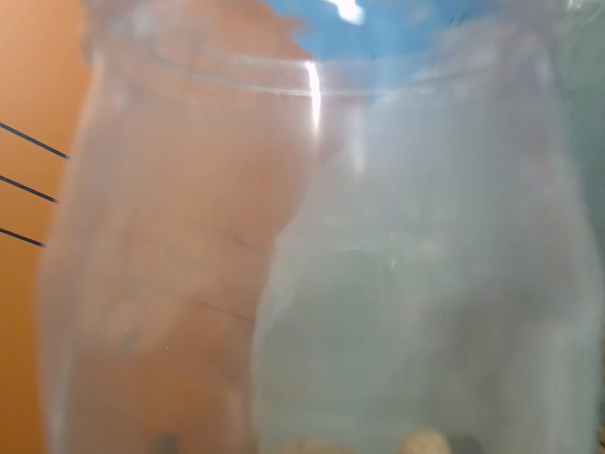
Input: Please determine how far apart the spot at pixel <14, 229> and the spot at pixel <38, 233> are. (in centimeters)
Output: About 1.6cm.
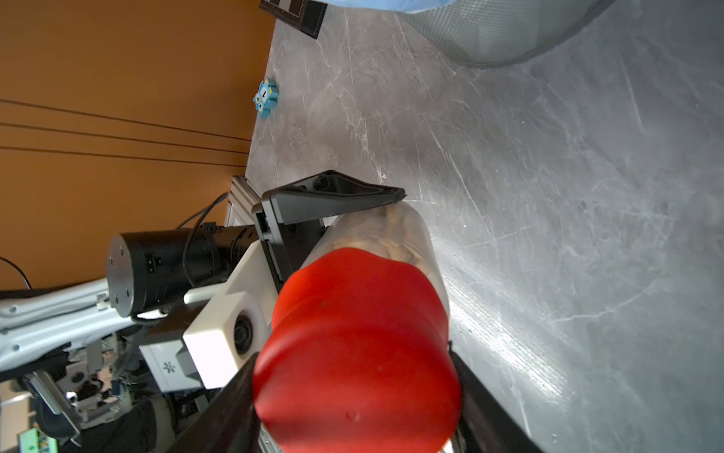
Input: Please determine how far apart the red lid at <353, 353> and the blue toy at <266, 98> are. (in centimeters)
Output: About 59.4cm.
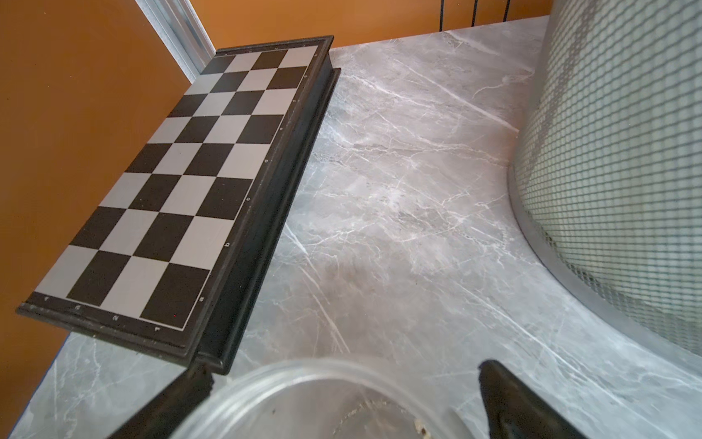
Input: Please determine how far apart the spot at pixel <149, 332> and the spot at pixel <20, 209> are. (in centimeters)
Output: About 18.1cm.
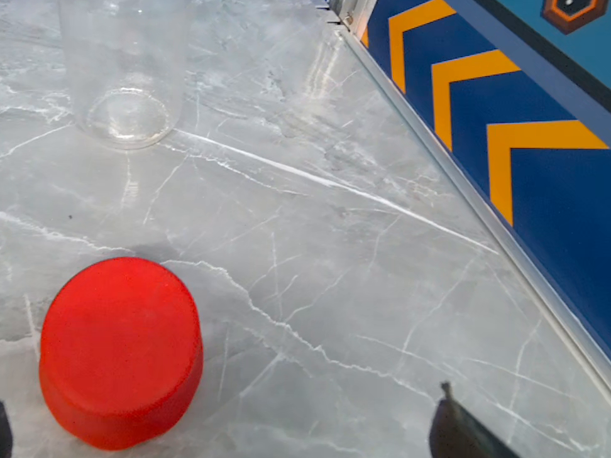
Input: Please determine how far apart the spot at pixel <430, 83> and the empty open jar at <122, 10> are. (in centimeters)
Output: About 32.6cm.
